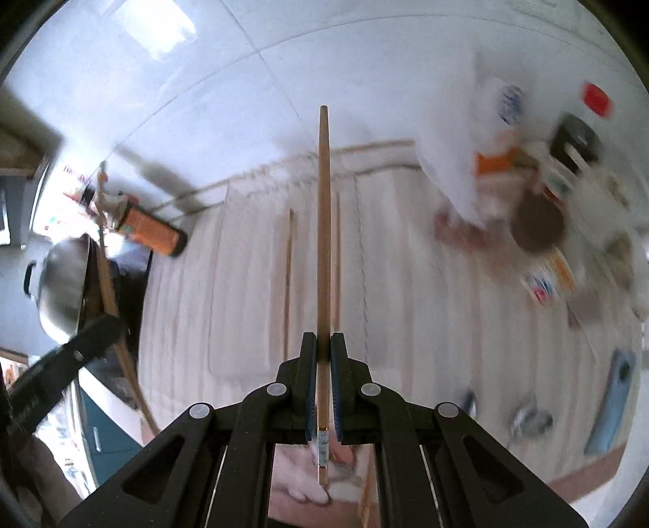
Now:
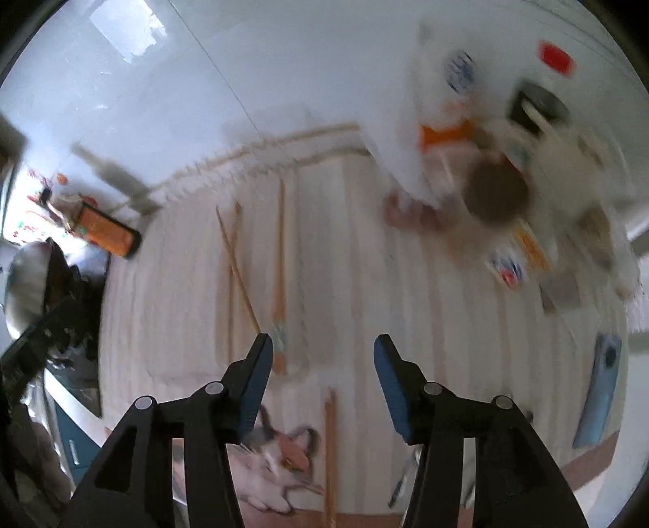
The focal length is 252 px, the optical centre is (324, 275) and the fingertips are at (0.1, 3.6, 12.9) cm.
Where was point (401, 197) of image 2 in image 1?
[451, 216]
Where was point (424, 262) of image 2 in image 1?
[468, 276]
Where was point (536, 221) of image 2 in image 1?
[567, 246]
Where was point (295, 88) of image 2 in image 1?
[351, 103]
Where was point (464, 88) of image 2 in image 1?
[513, 119]
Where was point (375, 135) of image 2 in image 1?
[430, 157]
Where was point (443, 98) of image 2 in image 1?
[495, 128]
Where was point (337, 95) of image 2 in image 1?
[393, 113]
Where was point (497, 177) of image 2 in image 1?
[539, 211]
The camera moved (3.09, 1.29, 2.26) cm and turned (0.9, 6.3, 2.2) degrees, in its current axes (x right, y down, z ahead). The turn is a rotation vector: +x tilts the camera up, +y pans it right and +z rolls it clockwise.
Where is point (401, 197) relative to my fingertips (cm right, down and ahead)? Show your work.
Same point in image 1: (451, 216)
Lens distortion: too large to triangulate
Depth ≈ 24.7 cm
Right of the camera ≈ 8.1 cm
Down from the camera ≈ -8.2 cm
Offset = (right, down, depth) - fingertips = (8.1, -8.2, 24.7) - (0.1, 3.6, 12.9) = (8.0, -11.8, 11.8) cm
Between the fingers? no
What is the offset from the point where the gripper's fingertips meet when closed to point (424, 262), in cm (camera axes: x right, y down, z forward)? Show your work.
Same point in image 1: (468, 276)
Lens distortion: large, but it mostly cancels out here
With the camera's turn undone = (468, 276) rotated by (-0.9, -6.3, -2.2) degrees = (433, 275)
Shift in y = 275 - 262 = 13 px
Pixels from centre = 275 - 275 = 0 px
Depth = (focal length × move down - pixels from centre × move ahead) / shift = (252 × 1.29 - 0 × 2.26) / 13 = (325.08 - 0) / 13 = 325.08 / 13 = 25.0 cm
Right of the camera ≈ 10.6 cm
Down from the camera ≈ -1.3 cm
Offset = (right, down, depth) - fingertips = (10.6, -1.3, 25.0) - (0.1, 3.6, 12.9) = (10.5, -4.9, 12.1) cm
Between the fingers? no
